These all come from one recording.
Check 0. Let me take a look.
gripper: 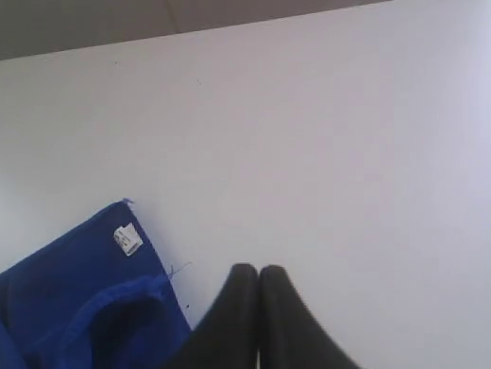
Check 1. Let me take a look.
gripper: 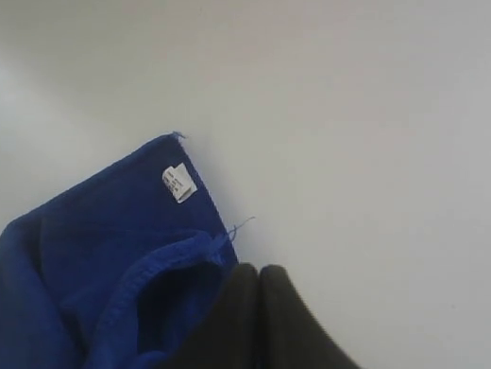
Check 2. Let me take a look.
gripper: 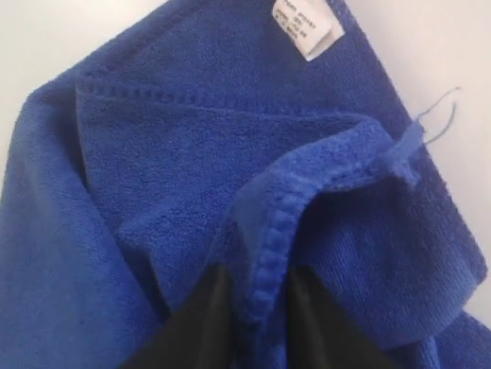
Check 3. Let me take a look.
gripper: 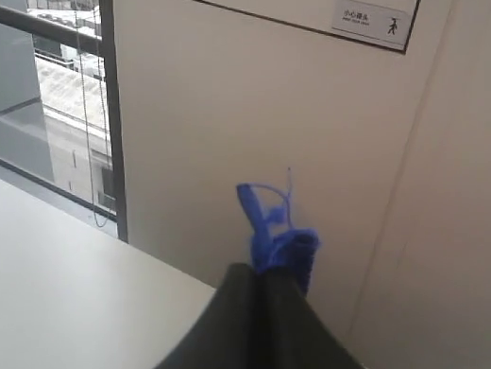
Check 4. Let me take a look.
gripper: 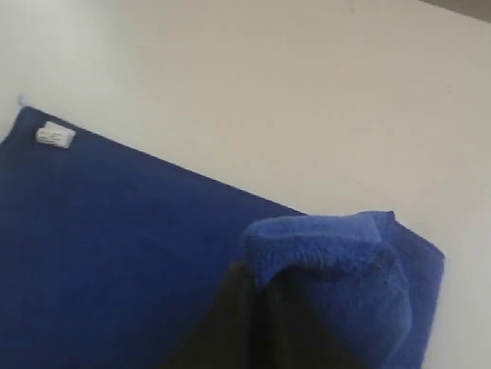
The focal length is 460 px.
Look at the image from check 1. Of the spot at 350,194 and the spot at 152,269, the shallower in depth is the spot at 152,269.
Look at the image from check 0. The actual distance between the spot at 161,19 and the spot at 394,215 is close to 75.5cm.
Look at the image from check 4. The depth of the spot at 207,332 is 8.4cm.
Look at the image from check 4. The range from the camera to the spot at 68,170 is 39.6cm.
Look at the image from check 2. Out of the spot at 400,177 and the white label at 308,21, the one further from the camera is the white label at 308,21.
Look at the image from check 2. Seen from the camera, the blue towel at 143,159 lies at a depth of 19.8cm.
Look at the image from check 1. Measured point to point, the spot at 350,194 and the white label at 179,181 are 12.1cm apart.
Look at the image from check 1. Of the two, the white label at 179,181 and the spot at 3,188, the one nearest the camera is the white label at 179,181.
